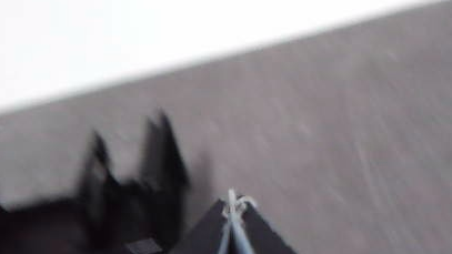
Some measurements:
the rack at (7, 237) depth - 0.46 m.
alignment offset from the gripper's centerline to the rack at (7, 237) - 0.21 m to the left / 0.20 m down.
